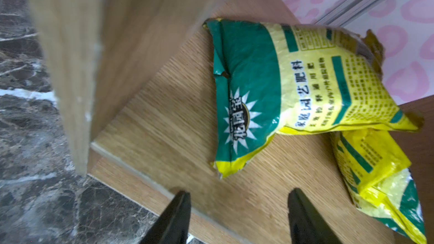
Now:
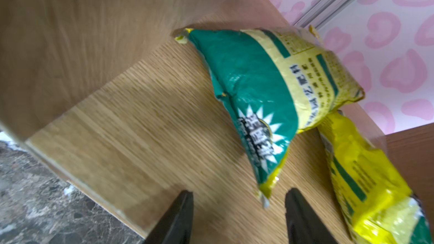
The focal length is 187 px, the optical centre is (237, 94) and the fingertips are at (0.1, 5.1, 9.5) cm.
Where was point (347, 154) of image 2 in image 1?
[355, 134]
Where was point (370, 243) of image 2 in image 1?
[371, 204]
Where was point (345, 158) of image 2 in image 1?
[353, 138]
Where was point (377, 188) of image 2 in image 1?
[383, 161]
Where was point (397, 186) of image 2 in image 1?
[400, 159]
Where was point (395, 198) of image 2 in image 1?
[397, 168]
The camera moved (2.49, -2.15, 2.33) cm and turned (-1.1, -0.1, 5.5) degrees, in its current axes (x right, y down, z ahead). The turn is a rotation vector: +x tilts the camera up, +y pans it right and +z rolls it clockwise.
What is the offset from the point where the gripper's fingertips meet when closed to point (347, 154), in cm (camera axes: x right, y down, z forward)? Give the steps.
Same point in image 1: (355, 134)
Lens distortion: small
Corrected for the turn = (355, 134) rotated by (1.1, 0.1, -5.5) degrees = (358, 119)
Shift in y = 119 - 154 = -35 px
Pixels from centre = 119 - 94 = 25 px
Depth = (focal length * move down - pixels from centre * move ahead) / shift = (187 * (-2.15) - 25 * 2.33) / (-35) = (-402.05 - 58.25) / (-35) = -460.3 / (-35) = 13.2 cm
Right of the camera ≈ 7.8 cm
Down from the camera ≈ 3.9 cm
Offset = (right, down, depth) - fingertips = (7.8, 3.9, 13.2) - (0.1, 5.1, 9.5) = (7.7, -1.2, 3.7) cm
Would the fingertips close on that exact spot? no
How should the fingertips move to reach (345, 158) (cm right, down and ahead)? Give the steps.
Same point in image 1: (353, 138)
Lens distortion: small
Corrected for the turn = (353, 138) rotated by (1.1, 0.1, -5.5) degrees = (357, 123)
Shift in y = 123 - 158 = -35 px
Pixels from centre = 123 - 94 = 29 px
Depth = (focal length * move down - pixels from centre * move ahead) / shift = (187 * (-2.15) - 29 * 2.33) / (-35) = (-402.05 - 67.57) / (-35) = -469.62 / (-35) = 13.4 cm
Right of the camera ≈ 7.8 cm
Down from the camera ≈ 4.3 cm
Offset = (right, down, depth) - fingertips = (7.8, 4.3, 13.4) - (0.1, 5.1, 9.5) = (7.7, -0.8, 3.9) cm
Would the fingertips close on that exact spot? no
